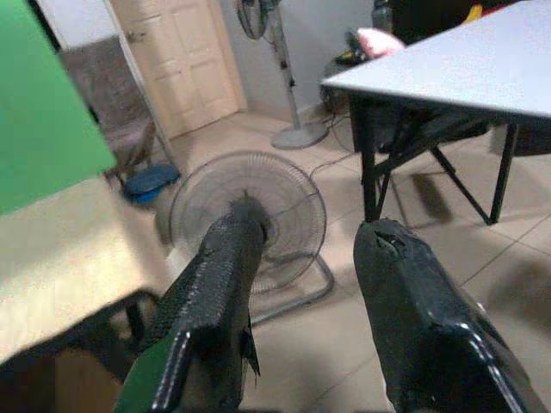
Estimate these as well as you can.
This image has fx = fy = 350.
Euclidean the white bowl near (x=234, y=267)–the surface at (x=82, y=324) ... no white bowl visible
relative depth the surface at (x=479, y=217) wrt the surface at (x=255, y=265) ... 110.0 centimetres
round floor fan (x, y) ... (x=291, y=212)
